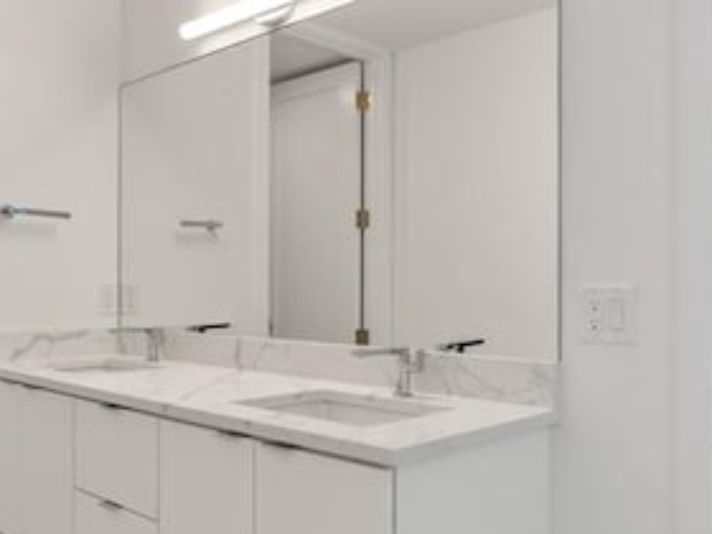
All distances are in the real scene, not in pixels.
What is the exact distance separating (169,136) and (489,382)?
1.54m

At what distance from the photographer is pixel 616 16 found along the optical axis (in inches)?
62.9

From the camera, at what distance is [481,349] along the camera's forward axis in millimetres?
1798

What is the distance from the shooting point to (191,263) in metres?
2.64

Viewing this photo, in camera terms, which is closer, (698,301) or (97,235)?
(698,301)

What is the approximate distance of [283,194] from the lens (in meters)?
2.31

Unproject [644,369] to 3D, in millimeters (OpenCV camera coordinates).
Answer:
(564, 205, 1538)

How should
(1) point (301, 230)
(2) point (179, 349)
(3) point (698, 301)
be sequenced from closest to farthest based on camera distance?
(3) point (698, 301)
(1) point (301, 230)
(2) point (179, 349)

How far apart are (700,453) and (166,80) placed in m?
2.10

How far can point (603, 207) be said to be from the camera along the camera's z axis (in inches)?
63.1

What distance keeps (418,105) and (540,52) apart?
350 millimetres

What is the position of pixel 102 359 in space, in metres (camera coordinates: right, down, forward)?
(-0.92, 0.34, 2.72)

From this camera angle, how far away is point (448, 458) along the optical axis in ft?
4.56

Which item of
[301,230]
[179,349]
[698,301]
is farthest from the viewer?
[179,349]

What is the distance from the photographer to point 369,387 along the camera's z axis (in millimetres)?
2049

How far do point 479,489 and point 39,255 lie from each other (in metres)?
1.88

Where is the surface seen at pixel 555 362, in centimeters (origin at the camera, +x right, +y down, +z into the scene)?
(42, 21, 166)

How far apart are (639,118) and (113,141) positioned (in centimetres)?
203

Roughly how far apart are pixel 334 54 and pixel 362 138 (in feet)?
0.85

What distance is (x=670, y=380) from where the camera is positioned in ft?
4.93

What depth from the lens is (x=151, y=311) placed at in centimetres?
279

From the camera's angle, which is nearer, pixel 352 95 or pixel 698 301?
pixel 698 301

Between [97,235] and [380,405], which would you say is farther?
[97,235]
